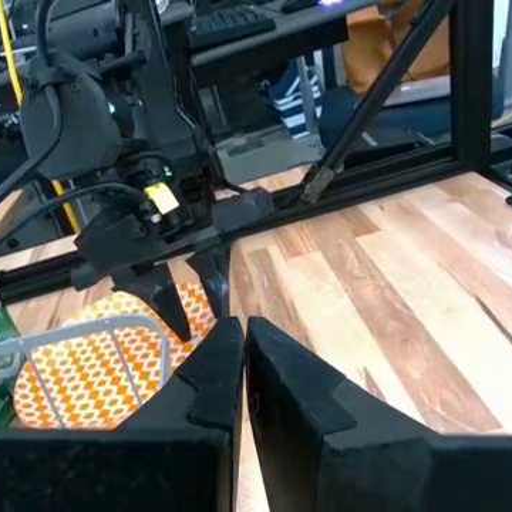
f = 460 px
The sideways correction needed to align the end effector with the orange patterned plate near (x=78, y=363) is 12 cm left.
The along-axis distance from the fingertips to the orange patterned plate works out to 28 cm.
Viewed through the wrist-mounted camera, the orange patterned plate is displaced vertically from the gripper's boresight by 19 cm down.
